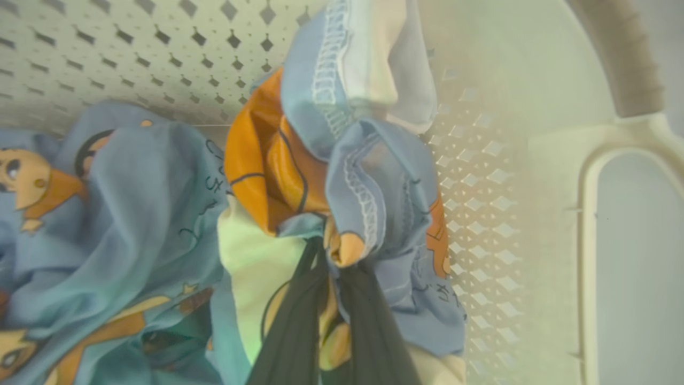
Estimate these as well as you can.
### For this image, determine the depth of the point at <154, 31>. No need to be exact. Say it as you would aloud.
one hundred five millimetres

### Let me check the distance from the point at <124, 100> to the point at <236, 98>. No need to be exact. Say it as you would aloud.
sixty-four millimetres

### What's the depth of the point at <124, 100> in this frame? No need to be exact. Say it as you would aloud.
one hundred fifty-one millimetres

